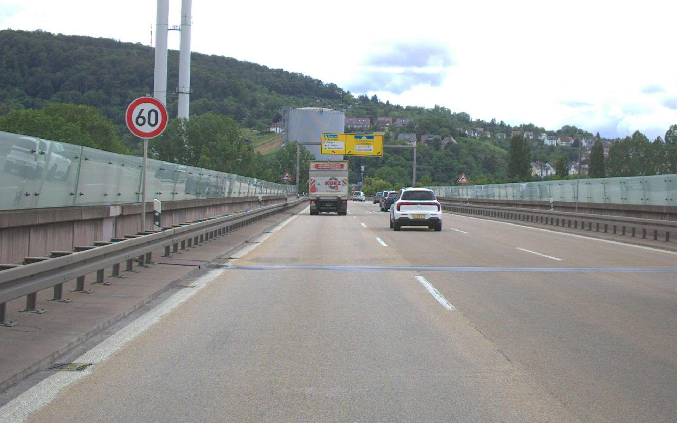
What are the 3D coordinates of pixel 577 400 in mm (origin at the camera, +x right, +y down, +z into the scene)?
(1794, 1430, 8984)

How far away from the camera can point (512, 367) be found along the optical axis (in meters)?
10.6

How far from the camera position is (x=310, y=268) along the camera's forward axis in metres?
23.4

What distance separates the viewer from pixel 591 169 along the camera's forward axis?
48.9 m

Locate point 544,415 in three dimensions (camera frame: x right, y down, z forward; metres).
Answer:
(1.46, 1.44, 8.45)

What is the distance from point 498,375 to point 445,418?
6.55 feet

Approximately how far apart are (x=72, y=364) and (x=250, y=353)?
5.47 ft

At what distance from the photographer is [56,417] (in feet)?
26.6

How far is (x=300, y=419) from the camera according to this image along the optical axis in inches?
322

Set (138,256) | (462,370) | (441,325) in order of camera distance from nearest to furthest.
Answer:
(462,370) → (441,325) → (138,256)

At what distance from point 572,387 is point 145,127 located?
43.6ft

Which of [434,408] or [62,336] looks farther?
[62,336]

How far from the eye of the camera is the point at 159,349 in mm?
11606

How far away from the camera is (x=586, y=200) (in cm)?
4878

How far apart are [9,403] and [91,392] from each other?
0.74 m

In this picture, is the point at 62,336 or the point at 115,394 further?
the point at 62,336

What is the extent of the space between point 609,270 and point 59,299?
40.8 feet

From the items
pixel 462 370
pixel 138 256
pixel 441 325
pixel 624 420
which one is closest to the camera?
pixel 624 420

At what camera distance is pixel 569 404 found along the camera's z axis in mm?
8761

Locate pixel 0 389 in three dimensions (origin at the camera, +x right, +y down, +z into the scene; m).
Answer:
(-2.43, 1.32, 8.77)

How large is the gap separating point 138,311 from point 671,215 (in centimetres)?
2862

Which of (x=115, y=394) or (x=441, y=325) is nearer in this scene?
(x=115, y=394)

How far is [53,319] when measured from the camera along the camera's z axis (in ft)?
43.1
